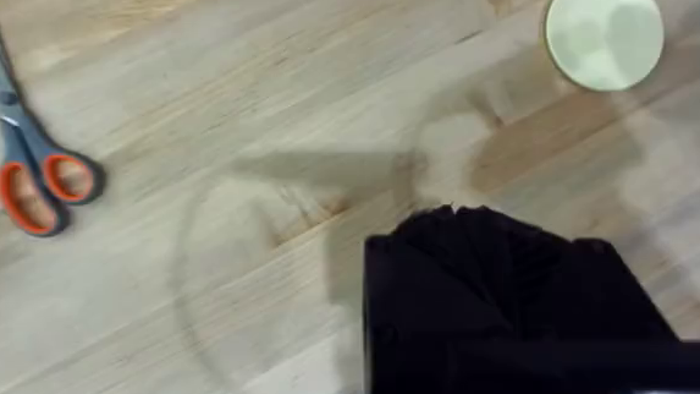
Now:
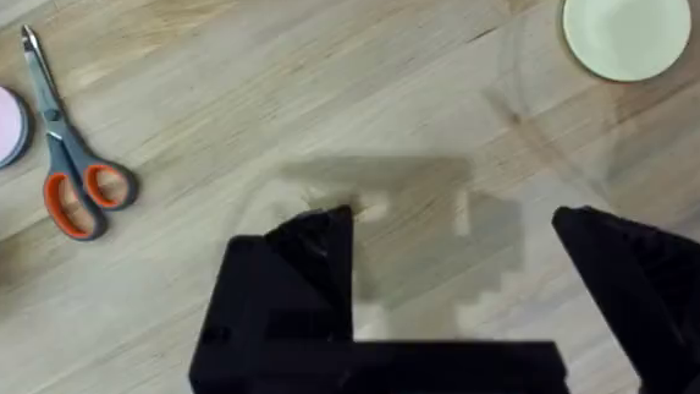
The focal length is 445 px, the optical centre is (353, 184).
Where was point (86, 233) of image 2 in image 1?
[44, 228]
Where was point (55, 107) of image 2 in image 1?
[10, 89]
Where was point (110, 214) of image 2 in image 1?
[72, 209]
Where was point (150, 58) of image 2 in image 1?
[120, 41]
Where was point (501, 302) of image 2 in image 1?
hidden
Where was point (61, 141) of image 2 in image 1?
[17, 127]
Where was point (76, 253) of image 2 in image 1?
[32, 250]
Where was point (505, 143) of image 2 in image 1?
[487, 147]
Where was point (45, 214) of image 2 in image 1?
out of view
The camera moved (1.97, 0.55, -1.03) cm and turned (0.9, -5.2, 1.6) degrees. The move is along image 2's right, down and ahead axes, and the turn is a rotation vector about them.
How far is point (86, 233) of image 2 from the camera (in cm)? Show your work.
In image 1: (44, 228)
Lens distortion: small
Corrected for the turn = (44, 228) rotated by (-0.9, 5.2, -1.6) degrees = (101, 240)
Parallax in x = 101 - 86 = 15 px
Pixels from centre = 101 - 353 = -252 px
Depth = (focal length × move right - pixels from centre × move ahead) / parallax = (445 × 1.97 - (-252) × (-1.03)) / 15 = (876.65 - 259.56) / 15 = 617.09 / 15 = 41.1 cm
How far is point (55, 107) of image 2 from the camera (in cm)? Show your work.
In image 1: (10, 89)
Lens distortion: small
Corrected for the turn = (10, 89) rotated by (-0.9, 5.2, -1.6) degrees = (69, 110)
Parallax in x = 69 - 55 = 14 px
Pixels from centre = 69 - 353 = -284 px
Depth = (focal length × move right - pixels from centre × move ahead) / parallax = (445 × 1.97 - (-284) × (-1.03)) / 14 = (876.65 - 292.52) / 14 = 584.13 / 14 = 41.7 cm
